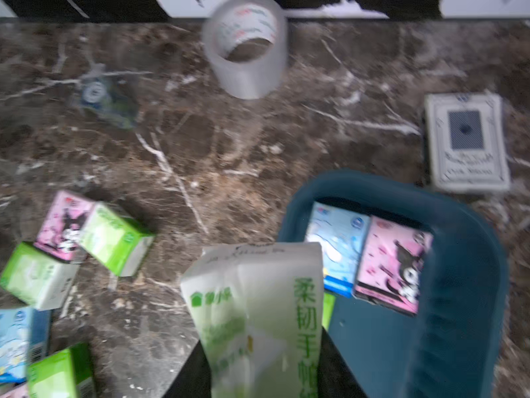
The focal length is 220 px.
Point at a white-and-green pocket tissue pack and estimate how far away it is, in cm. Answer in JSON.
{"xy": [256, 310], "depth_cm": 7.4}
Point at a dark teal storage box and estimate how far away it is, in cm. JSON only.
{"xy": [464, 275], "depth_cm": 19.1}
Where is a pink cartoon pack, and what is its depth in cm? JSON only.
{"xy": [395, 262], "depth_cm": 20.1}
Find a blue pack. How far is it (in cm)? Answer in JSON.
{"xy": [340, 247], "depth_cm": 21.1}
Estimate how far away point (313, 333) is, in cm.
7.2
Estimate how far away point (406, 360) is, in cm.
21.1
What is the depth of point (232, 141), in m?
0.284
